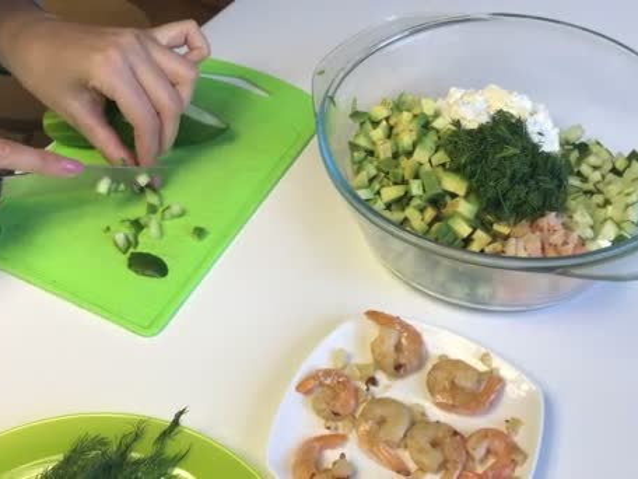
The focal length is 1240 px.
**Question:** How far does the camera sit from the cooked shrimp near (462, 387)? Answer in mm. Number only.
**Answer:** 788

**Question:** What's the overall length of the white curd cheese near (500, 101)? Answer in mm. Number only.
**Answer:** 88

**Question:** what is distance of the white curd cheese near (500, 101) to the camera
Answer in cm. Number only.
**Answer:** 89.6

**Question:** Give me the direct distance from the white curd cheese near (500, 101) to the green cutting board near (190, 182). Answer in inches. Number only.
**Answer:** 9.3

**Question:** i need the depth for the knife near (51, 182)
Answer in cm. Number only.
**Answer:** 91.6

